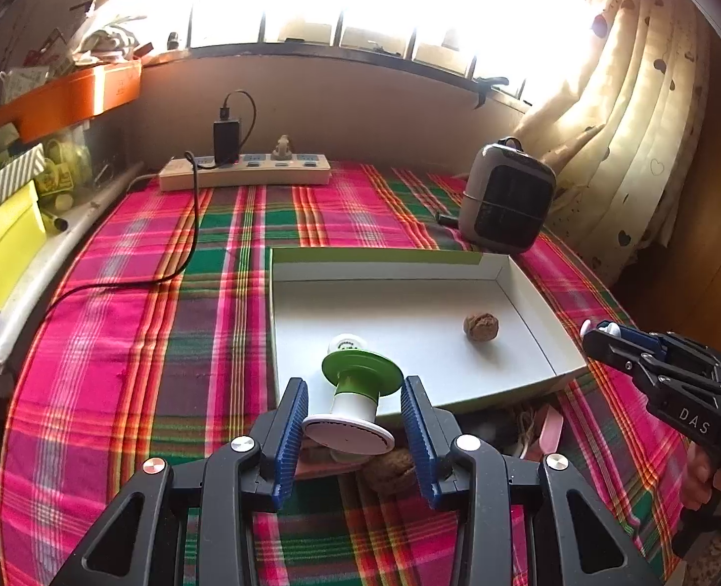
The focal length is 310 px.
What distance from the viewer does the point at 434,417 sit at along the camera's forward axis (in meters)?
0.09

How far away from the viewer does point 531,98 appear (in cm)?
50.7

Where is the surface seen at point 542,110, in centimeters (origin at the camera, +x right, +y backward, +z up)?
(37.1, -45.8, 37.6)

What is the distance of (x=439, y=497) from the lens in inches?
2.36

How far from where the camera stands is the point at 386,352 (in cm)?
21.5

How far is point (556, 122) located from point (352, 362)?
2.260 feet

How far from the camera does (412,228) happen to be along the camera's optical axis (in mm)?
366

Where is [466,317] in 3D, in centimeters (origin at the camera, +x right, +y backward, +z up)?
(9.4, -25.9, -2.1)

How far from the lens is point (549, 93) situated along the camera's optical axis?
441 millimetres

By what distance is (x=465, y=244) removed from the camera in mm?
361

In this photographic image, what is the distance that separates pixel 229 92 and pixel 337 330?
1.588ft

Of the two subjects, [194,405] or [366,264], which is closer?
[194,405]

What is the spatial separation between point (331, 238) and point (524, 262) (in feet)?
0.85

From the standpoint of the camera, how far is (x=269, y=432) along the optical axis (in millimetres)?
78

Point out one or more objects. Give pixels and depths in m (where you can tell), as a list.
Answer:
- green-and-white spool (355, 396): 0.104 m
- shallow white box (402, 297): 0.263 m
- walnut (480, 325): 0.226 m
- cap (344, 341)

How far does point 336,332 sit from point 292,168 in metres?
0.28

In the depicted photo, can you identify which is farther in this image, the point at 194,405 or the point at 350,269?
the point at 350,269

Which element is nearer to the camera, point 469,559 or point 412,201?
point 469,559
